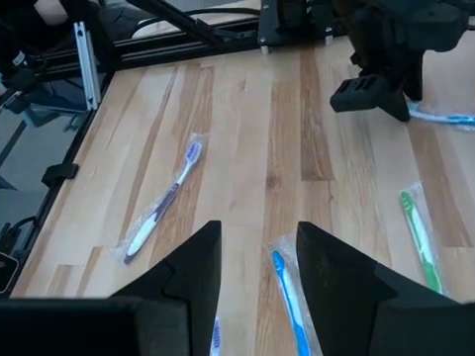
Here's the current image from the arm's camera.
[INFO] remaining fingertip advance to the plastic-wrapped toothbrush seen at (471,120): 11.4in
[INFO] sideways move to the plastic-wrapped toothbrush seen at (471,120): Right: 11.1in
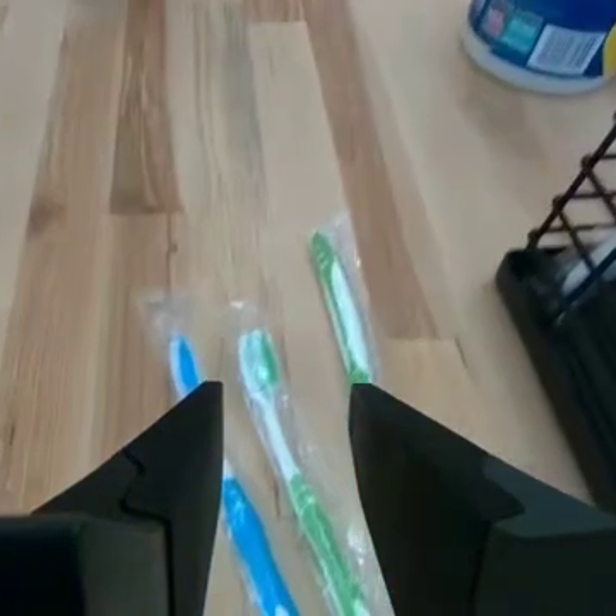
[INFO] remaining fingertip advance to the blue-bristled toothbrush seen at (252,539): 2.9in
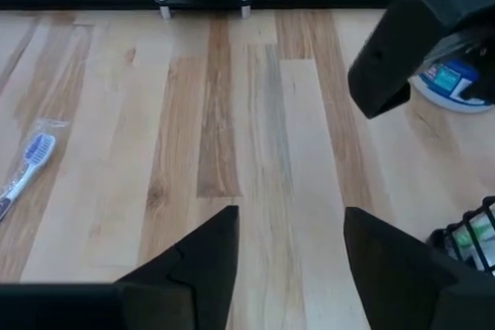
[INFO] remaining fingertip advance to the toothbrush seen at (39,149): 7.2in
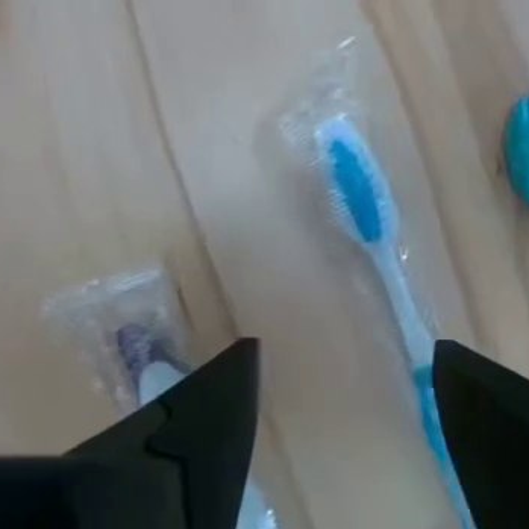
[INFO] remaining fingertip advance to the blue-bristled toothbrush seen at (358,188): 1.1in
